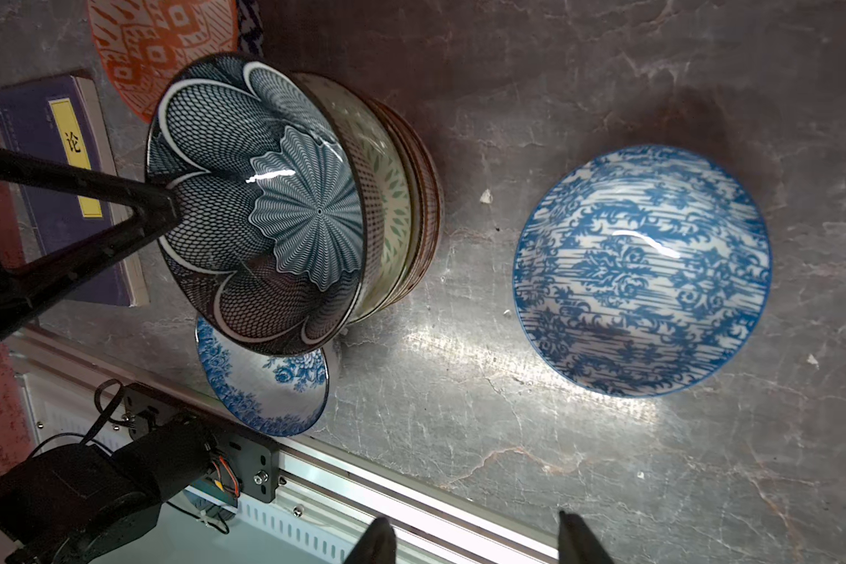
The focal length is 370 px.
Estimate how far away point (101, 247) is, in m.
0.153
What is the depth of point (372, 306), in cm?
18.3
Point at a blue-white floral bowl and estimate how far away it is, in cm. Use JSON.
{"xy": [642, 275], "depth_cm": 22.8}
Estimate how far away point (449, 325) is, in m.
0.284
